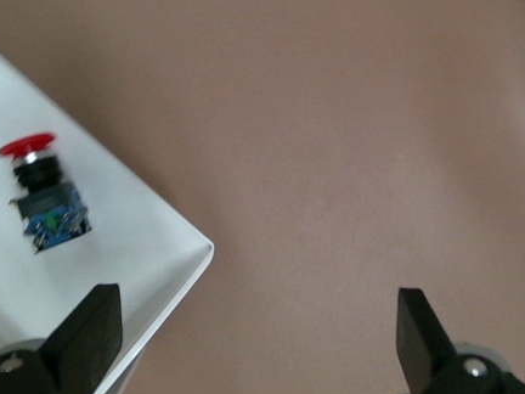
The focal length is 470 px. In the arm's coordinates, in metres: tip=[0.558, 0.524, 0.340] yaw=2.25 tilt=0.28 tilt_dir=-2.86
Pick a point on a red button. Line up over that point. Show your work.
Red button: pixel (40, 195)
Going straight down, the gripper lands at: (247, 231)
Offset right in the picture ~ -0.147 m
Offset up in the picture ~ 0.040 m
Picture right, in the arm's axes = (cos(yaw), sin(yaw)) = (cos(2.25), sin(2.25)) = (-0.628, 0.778)
Picture up, in the arm's axes = (-sin(yaw), cos(yaw)) = (-0.778, -0.628)
Move = offset right * picture right + offset up * picture up = -0.147 * (-0.628, 0.778) + 0.040 * (-0.778, -0.628) = (0.061, -0.139) m
Goal = tip + move = (0.558, 0.524) + (0.061, -0.139) = (0.619, 0.385) m
Distance to move = sqrt(0.061**2 + (-0.139)**2) = 0.152 m
Lined up before moving (within 0.02 m)? 0.152 >= 0.02, so no
